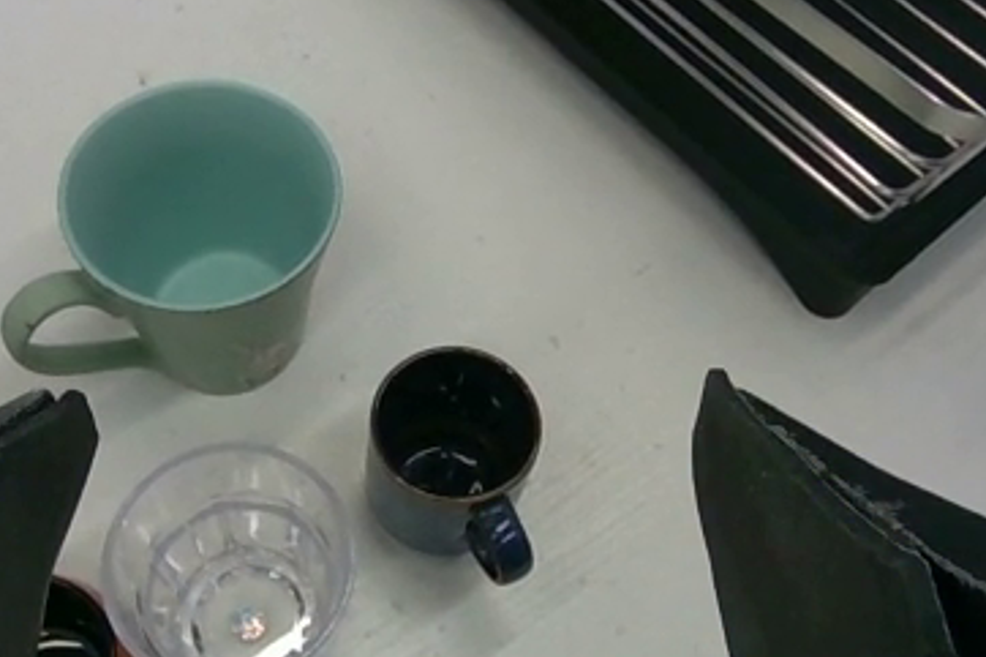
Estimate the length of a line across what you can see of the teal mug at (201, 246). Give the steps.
Physical size: about 9.9 cm
Edges: (59, 203), (312, 280)
Size in the image = sqrt((312 - 59)^2 + (280 - 203)^2) = 264 px
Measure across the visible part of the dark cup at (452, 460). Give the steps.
Physical size: about 8.2 cm
Edges: (447, 554), (460, 350)
Size in the image = sqrt((460 - 447)^2 + (554 - 350)^2) = 204 px
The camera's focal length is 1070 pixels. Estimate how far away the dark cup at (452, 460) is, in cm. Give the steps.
Distance from the camera = focal length * physical size / size in the image = 1070 * 8.2 / 204 = 43.0 cm
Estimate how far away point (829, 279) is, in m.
0.49
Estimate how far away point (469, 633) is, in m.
0.43
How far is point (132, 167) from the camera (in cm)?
43.3
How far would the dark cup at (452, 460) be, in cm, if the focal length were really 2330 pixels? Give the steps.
Distance from the camera = focal length * physical size / size in the image = 2330 * 8.2 / 204 = 93.7 cm
